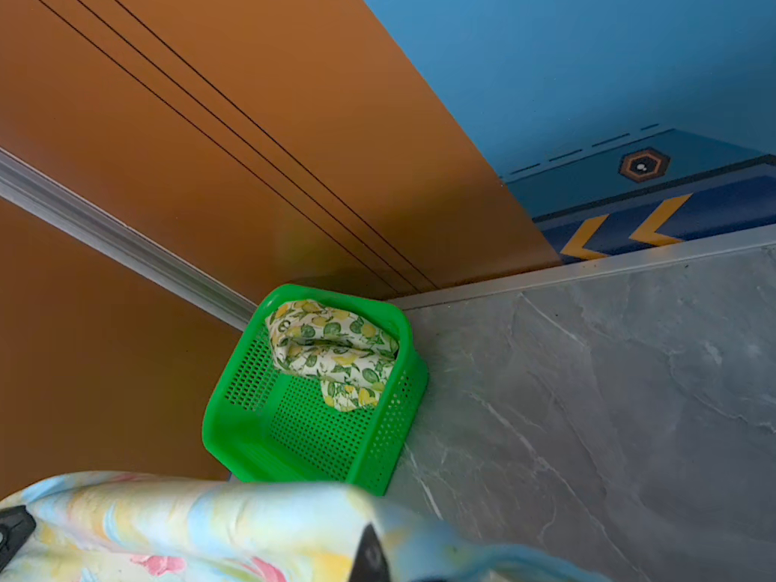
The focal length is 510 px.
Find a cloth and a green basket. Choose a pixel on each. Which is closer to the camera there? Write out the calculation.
Cloth: at (329, 344), depth: about 66.5 cm
Green basket: at (274, 431), depth: about 82.5 cm
Comparison: 66.5 < 82.5
Closer: cloth
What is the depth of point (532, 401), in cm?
57.0
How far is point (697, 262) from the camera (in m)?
0.527
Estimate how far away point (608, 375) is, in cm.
52.9
